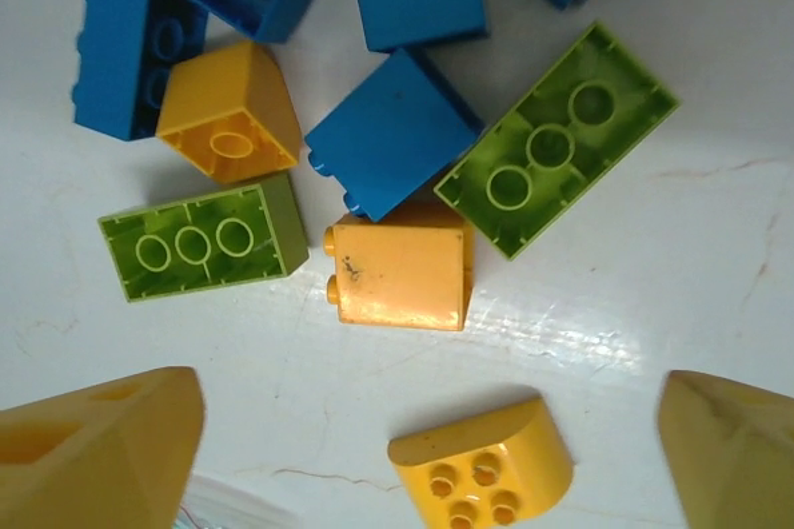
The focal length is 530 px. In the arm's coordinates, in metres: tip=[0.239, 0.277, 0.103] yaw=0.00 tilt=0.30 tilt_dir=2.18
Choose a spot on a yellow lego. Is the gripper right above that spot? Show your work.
Yellow lego: pixel (497, 468)
Where the gripper would land: (466, 282)
Offset right in the picture ≈ 0.011 m
Offset up in the picture ≈ -0.070 m
Picture right, in the arm's axes = (cos(yaw), sin(yaw)) = (cos(0.00), sin(0.00)) = (1.000, 0.000)
Picture up, in the arm's axes = (-sin(yaw), cos(yaw)) = (0.000, 1.000)
Move = offset right × picture right + offset up × picture up = 0.011 × (1.000, 0.000) + (-0.070) × (0.000, 1.000) = (0.011, -0.070) m
Goal = tip + move = (0.239, 0.277) + (0.011, -0.070) = (0.250, 0.207) m
Distance to move = √(0.011² + (-0.070)²) = 0.071 m
Lined up (within 0.02 m)? 0.071 ≥ 0.02, so no
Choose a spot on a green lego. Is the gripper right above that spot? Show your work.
Green lego: pixel (591, 108)
Where the gripper would land: (466, 282)
Offset right in the picture ≈ 0.032 m
Offset up in the picture ≈ 0.049 m
Picture right, in the arm's axes = (cos(yaw), sin(yaw)) = (cos(0.00), sin(0.00)) = (1.000, 0.000)
Picture up, in the arm's axes = (-sin(yaw), cos(yaw)) = (0.000, 1.000)
Move = offset right × picture right + offset up × picture up = 0.032 × (1.000, 0.000) + 0.049 × (0.000, 1.000) = (0.032, 0.049) m
Goal = tip + move = (0.239, 0.277) + (0.032, 0.049) = (0.271, 0.326) m
Distance to move = √(0.032² + 0.049²) = 0.059 m
Lined up (within 0.02 m)? 0.059 ≥ 0.02, so no
